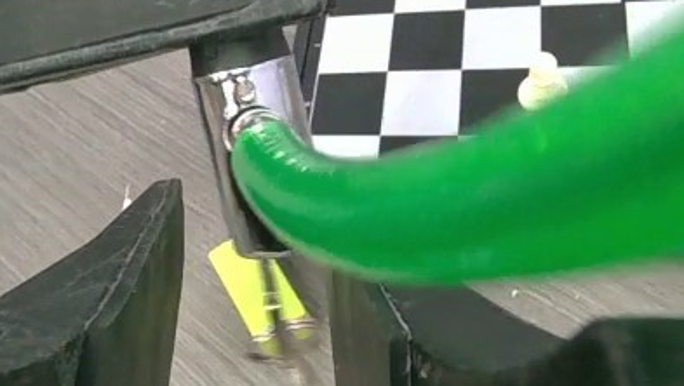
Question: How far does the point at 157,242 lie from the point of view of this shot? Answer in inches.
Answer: Roughly 4 in.

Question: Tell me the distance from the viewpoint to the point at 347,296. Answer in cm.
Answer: Its depth is about 11 cm.

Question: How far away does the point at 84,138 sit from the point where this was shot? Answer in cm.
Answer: Maybe 42 cm.

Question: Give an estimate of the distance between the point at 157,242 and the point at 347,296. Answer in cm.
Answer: roughly 3 cm

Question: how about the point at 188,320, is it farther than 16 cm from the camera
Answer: yep

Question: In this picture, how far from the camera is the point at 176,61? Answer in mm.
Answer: I'd say 428 mm.

